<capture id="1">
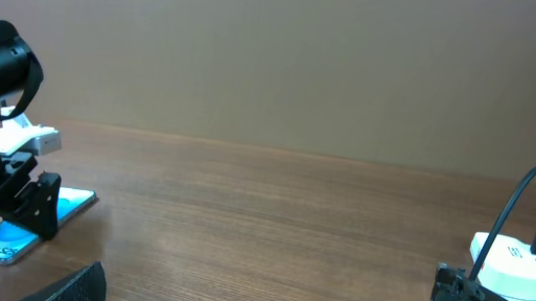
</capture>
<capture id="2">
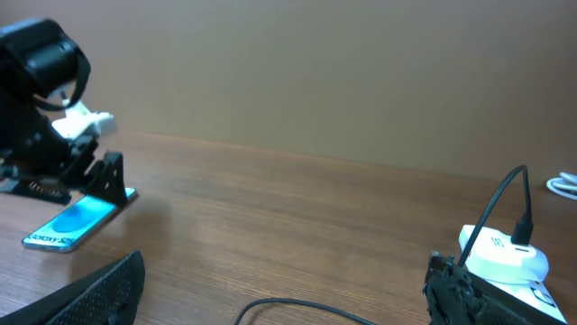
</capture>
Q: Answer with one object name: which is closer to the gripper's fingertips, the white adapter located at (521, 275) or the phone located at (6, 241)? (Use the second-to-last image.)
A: The white adapter
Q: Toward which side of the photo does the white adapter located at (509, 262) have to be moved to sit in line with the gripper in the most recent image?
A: Left
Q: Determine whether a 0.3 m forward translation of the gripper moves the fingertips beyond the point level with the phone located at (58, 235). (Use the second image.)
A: Yes
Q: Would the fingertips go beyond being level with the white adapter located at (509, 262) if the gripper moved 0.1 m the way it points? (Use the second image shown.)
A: No
